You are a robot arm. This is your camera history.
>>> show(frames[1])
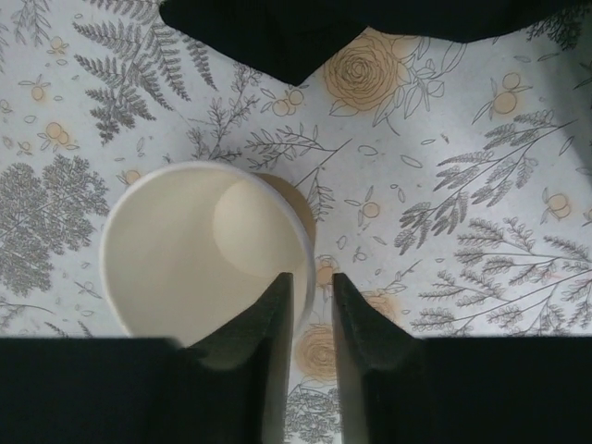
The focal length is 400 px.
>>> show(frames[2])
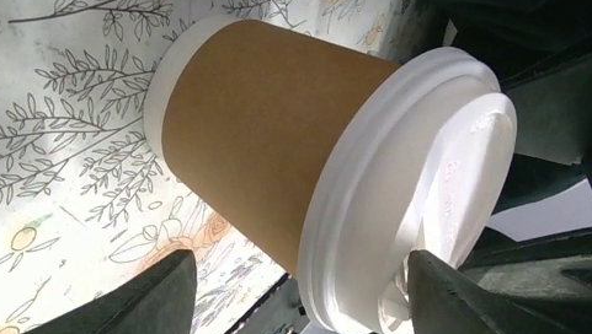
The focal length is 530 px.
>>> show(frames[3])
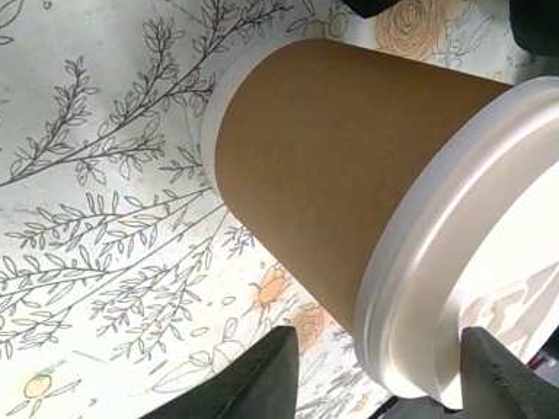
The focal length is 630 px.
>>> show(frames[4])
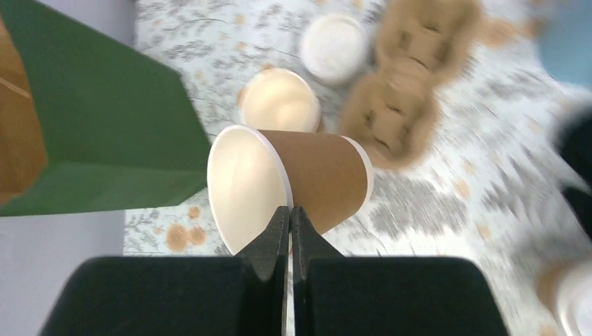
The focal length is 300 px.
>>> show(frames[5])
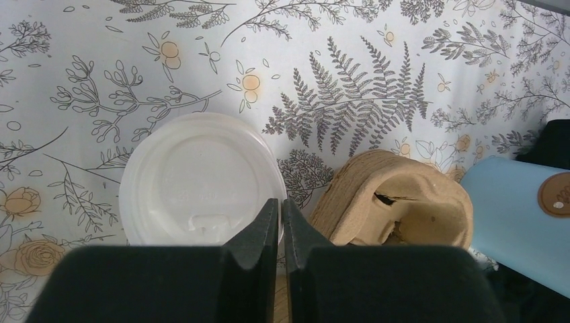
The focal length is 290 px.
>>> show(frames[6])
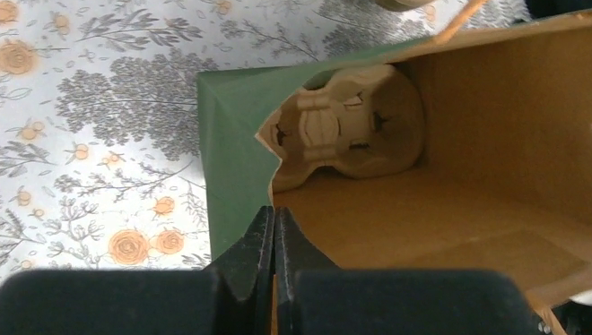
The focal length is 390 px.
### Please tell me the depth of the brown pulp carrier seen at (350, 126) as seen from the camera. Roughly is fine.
approximately 37 centimeters

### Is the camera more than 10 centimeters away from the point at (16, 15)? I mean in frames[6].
yep

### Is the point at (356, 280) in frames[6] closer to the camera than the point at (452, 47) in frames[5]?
yep

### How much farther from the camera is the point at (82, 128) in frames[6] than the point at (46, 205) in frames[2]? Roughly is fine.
19 centimeters

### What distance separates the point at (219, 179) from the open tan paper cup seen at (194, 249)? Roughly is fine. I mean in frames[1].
approximately 4 centimeters

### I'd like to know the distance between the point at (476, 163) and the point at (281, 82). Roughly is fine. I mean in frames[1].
approximately 12 centimeters

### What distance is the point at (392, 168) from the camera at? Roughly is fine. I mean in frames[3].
approximately 14 centimeters

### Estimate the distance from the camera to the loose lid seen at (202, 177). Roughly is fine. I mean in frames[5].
approximately 18 centimeters

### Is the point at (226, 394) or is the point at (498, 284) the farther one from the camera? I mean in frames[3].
the point at (498, 284)

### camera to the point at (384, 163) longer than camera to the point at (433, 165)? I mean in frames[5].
nope

